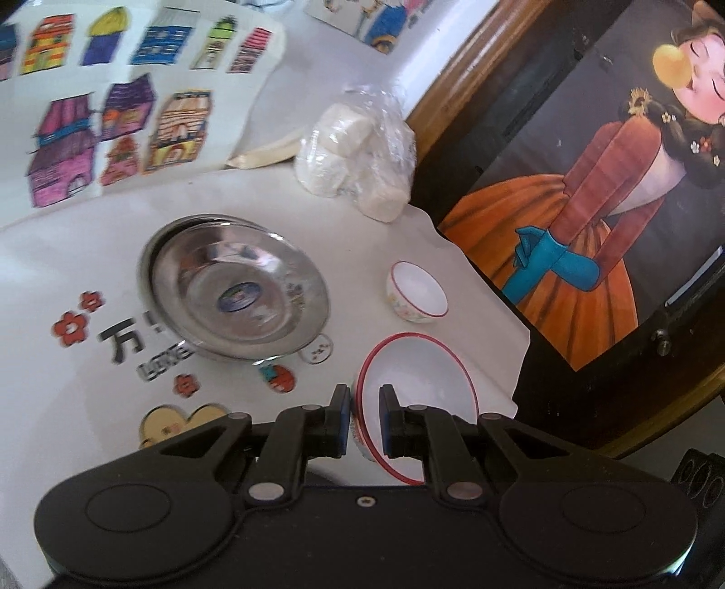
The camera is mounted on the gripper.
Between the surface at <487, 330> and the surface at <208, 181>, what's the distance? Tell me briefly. Looks like 460 mm.
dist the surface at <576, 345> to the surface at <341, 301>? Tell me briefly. 785 mm or so.
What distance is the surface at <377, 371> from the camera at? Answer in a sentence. The surface at <377, 371> sits about 183 mm away.
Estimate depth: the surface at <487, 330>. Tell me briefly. Looks like 521 mm.
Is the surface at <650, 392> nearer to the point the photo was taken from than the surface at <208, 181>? no
